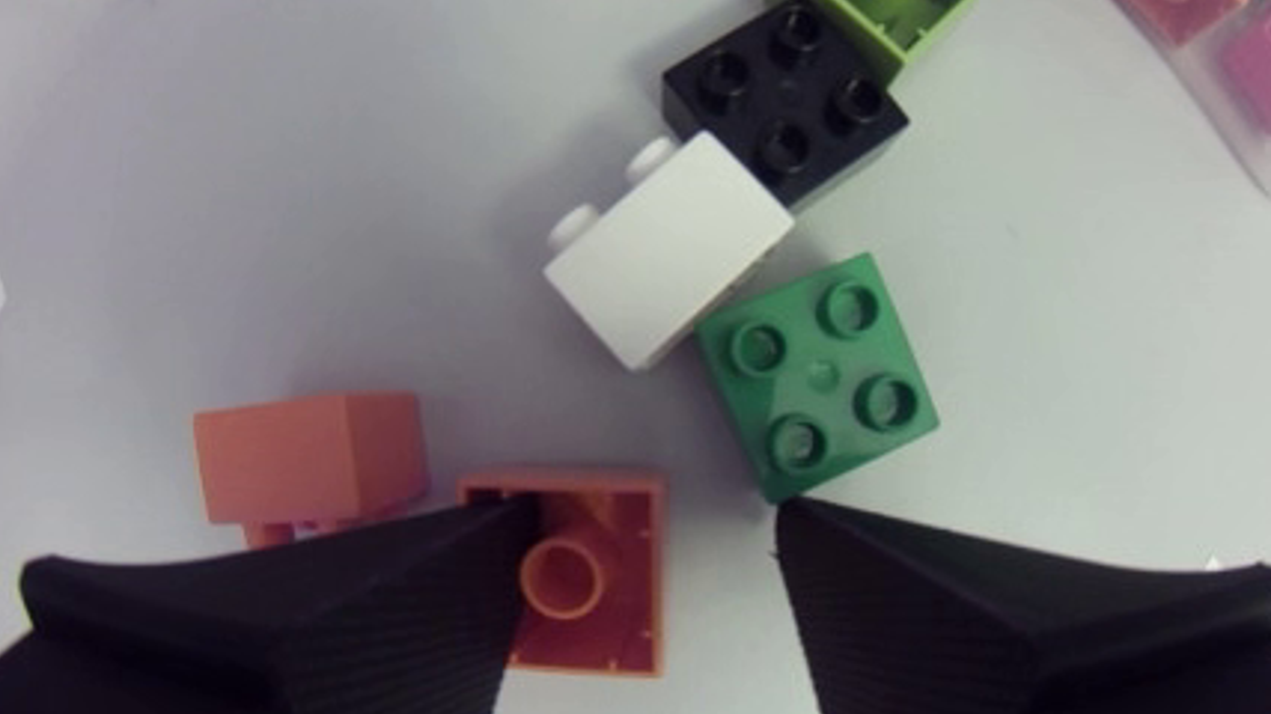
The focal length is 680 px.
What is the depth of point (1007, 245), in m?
0.125
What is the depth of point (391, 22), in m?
0.130
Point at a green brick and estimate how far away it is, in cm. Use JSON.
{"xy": [808, 352], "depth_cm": 10.4}
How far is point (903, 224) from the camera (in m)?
0.126
